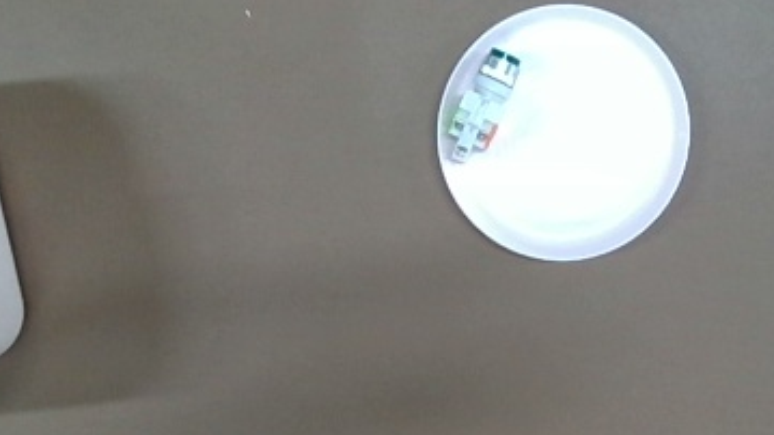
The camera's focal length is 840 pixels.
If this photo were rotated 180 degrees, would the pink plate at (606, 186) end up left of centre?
yes
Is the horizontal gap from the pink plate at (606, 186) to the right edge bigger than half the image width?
no
